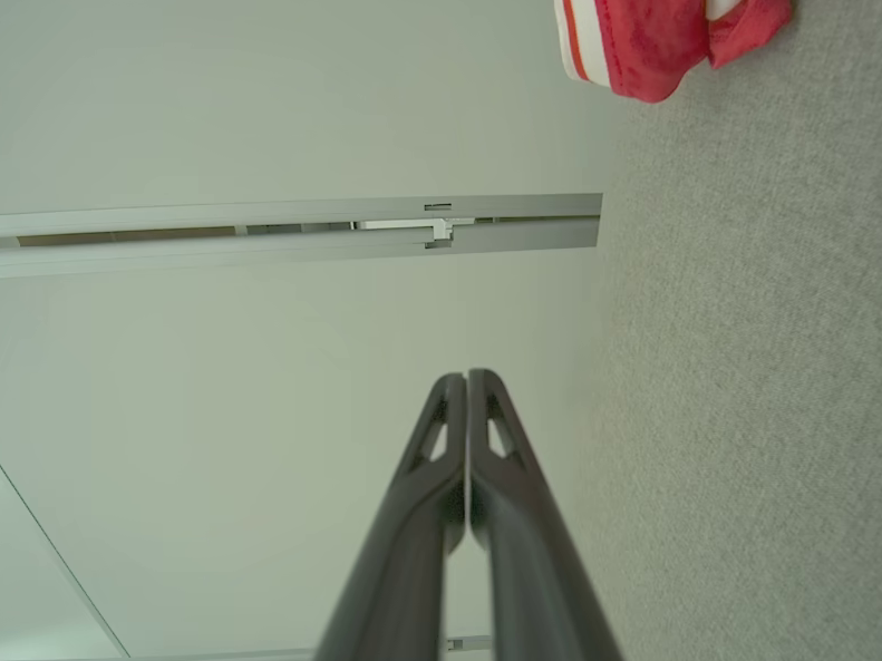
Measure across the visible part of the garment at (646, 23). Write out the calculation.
Actual span ≈ 8.2 cm
Opposite edges: (556, 23), (786, 23)
Span in pixels = 786 - 556 = 230 px
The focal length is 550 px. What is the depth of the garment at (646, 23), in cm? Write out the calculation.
Distance from the camera = focal length * actual span / span in pixels = 550 * 8.2 / 230 = 19.6 cm
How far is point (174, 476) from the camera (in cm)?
93.6
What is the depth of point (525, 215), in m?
0.731
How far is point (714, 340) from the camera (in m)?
0.240
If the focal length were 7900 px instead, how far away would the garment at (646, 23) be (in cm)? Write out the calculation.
Distance from the camera = focal length * actual span / span in pixels = 7900 * 8.2 / 230 = 281.7 cm
